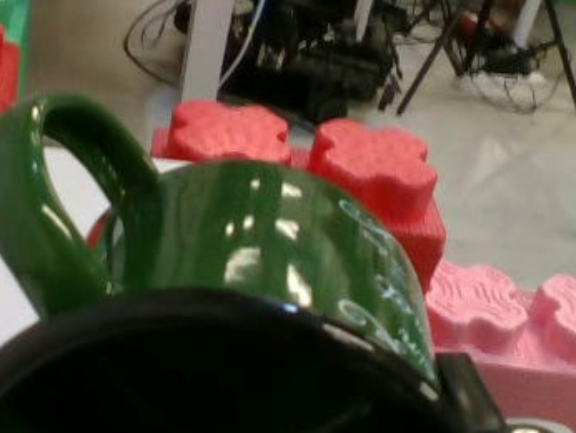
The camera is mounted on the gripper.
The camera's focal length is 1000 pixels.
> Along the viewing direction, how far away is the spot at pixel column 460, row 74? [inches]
roughly 101 in
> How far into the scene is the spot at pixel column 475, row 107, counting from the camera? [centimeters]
roughly 256 cm
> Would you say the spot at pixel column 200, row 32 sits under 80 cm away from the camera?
no
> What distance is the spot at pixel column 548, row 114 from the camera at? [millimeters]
roughly 2614 mm
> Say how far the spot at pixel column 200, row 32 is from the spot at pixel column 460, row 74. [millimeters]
roughly 1300 mm
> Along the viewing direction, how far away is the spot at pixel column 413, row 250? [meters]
roughly 1.02 m
